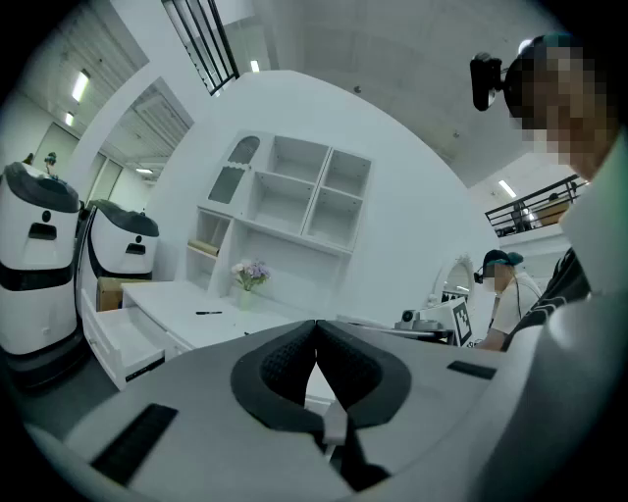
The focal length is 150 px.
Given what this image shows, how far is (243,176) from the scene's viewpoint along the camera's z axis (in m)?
0.81

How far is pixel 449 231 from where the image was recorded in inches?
41.95

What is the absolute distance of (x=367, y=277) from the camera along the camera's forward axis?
3.308ft

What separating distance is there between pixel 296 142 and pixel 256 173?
0.36 m

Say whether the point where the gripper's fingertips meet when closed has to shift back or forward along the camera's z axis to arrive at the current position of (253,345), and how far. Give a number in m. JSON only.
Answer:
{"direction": "back", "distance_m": 0.046}

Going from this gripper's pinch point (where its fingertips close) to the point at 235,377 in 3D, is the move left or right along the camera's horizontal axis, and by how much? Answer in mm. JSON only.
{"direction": "left", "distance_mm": 37}

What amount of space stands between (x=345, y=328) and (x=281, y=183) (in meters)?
0.99

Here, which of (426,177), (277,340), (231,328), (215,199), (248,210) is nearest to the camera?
(277,340)

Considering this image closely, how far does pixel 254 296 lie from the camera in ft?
3.18

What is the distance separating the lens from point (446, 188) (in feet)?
3.70

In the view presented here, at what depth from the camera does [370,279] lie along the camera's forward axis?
1.01 metres

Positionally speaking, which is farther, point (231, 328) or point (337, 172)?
point (337, 172)

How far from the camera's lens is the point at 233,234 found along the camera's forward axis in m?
0.83

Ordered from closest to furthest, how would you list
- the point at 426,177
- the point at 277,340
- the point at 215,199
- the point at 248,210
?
the point at 277,340
the point at 215,199
the point at 248,210
the point at 426,177

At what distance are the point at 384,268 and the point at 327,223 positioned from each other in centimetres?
53.1

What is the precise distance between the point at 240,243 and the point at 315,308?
2.229ft

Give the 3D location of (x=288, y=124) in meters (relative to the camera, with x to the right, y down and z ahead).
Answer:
(-0.243, -1.238, 1.185)

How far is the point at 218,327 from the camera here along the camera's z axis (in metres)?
0.53

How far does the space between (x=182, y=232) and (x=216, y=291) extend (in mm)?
719

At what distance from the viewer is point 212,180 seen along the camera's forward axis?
31.93 inches

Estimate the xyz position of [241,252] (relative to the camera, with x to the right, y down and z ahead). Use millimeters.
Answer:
(-518, 19, 1005)

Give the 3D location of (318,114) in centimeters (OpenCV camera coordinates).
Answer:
(4.7, -140.4, 121.1)

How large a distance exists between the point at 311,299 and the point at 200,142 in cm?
195.2

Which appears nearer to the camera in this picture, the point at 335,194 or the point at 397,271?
the point at 335,194

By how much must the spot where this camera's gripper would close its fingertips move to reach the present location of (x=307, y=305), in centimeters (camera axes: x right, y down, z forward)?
(-5.0, 32.6, 86.1)

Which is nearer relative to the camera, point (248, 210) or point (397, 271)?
point (248, 210)

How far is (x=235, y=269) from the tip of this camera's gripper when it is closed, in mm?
788
